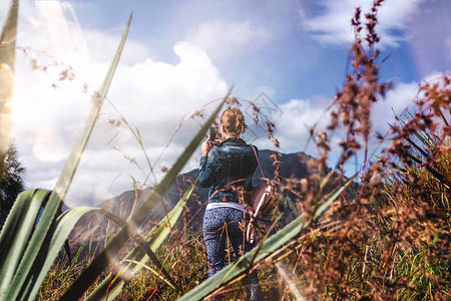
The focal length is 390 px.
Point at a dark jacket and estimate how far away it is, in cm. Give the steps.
Location: (228, 170)
Opposite edges: (208, 202), (245, 142)
Size in the image = √((245 − 208)² + (202 − 142)²) = 70 px
Physical size ≈ 54.1 cm
Depth = focal length × physical size / size in the image = 390 × 54.1 / 70 = 301.4 cm
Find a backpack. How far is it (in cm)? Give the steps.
Location: (259, 202)
Opposite edges: (251, 243), (255, 147)
Size in the image = √((255 − 251)² + (243 − 147)²) = 96 px
Physical size ≈ 62.1 cm
Depth = focal length × physical size / size in the image = 390 × 62.1 / 96 = 252.3 cm
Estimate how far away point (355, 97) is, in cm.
145.0
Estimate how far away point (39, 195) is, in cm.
168.1
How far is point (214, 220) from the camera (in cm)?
298.2
